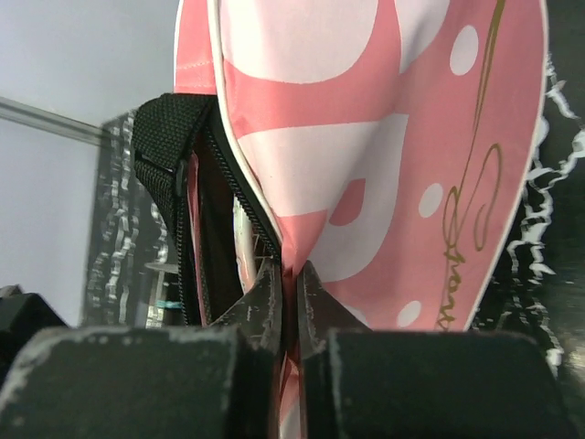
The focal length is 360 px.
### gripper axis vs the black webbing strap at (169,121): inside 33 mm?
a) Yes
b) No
b

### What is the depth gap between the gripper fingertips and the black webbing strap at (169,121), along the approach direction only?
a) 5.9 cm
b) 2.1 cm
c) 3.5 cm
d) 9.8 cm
b

